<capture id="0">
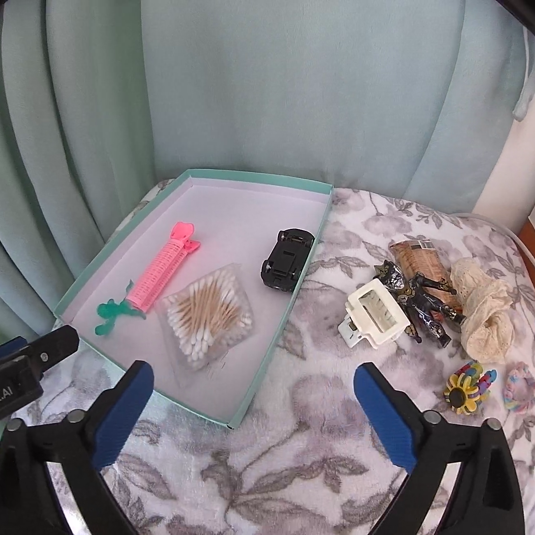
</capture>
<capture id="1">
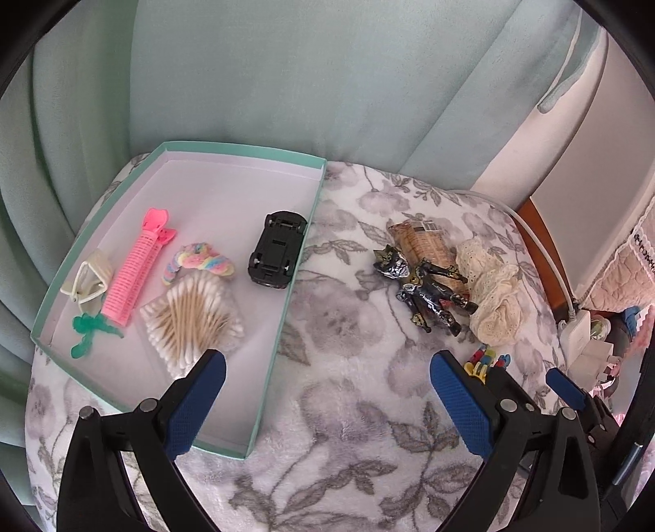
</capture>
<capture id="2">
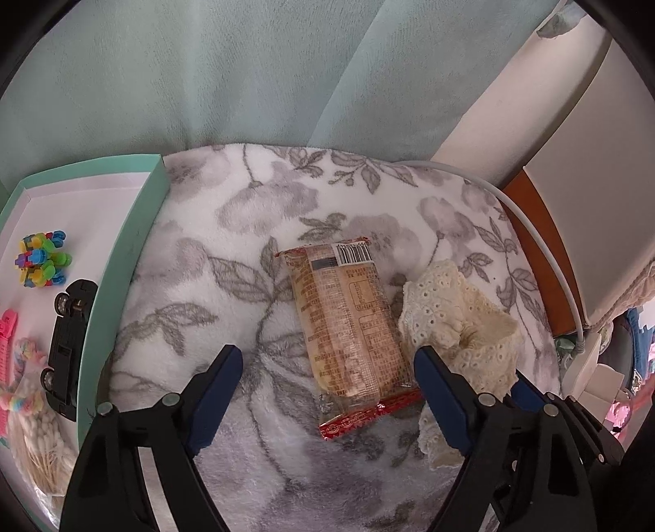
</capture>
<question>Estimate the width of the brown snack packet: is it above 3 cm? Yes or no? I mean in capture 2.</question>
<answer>Yes</answer>
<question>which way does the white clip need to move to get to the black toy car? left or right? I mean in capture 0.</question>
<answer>Left</answer>
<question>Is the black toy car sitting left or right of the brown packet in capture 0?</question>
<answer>Left</answer>
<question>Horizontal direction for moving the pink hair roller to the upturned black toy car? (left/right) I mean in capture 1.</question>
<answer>Right</answer>
